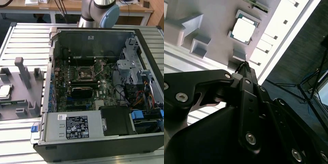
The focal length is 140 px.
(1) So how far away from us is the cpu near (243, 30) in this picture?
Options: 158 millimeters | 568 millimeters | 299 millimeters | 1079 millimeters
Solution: 299 millimeters
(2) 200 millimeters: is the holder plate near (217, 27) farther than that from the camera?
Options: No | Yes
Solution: Yes
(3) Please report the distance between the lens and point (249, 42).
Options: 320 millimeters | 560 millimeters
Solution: 320 millimeters
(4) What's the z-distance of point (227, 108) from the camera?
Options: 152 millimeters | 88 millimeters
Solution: 88 millimeters
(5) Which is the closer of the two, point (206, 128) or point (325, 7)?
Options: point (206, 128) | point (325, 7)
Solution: point (206, 128)
